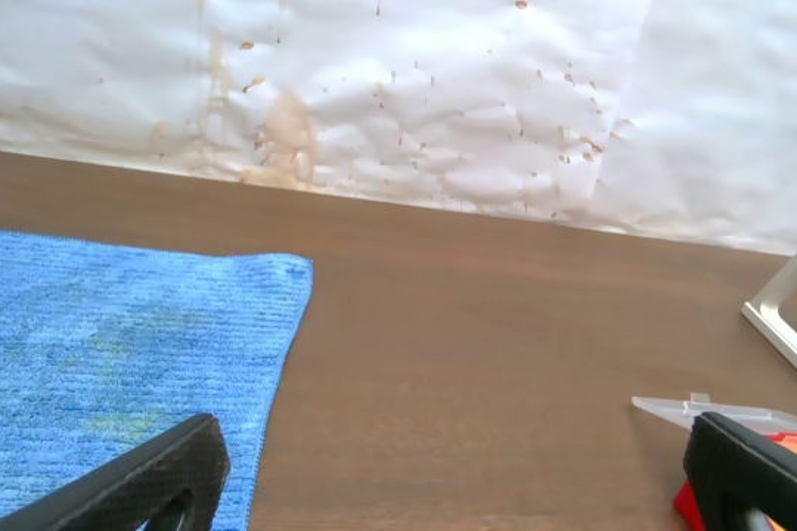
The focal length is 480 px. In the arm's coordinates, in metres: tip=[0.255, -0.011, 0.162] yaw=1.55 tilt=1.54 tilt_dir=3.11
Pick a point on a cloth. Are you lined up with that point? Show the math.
Cloth: at (115, 369)
Going straight down, the gripper lands: below the image
Gap right in the image ≈ -0.195 m
Gap up in the image ≈ 0.156 m
Image right, in the arm's axes = (cos(yaw), sin(yaw)) = (cos(1.55), sin(1.55)) = (0.021, 1.000)
Image up, in the arm's axes = (-sin(yaw), cos(yaw)) = (-1.000, 0.021)
Move = gap right * image right + gap up * image up = -0.195 * (0.021, 1.000) + 0.156 * (-1.000, 0.021) = (-0.160, -0.192) m
Target = tip + move = (0.255, -0.011) + (-0.160, -0.192) = (0.095, -0.203) m
Length of the move = sqrt((-0.160)^2 + (-0.192)^2) = 0.250 m
Lined up (within 0.02 m)? 0.250 >= 0.02, so no
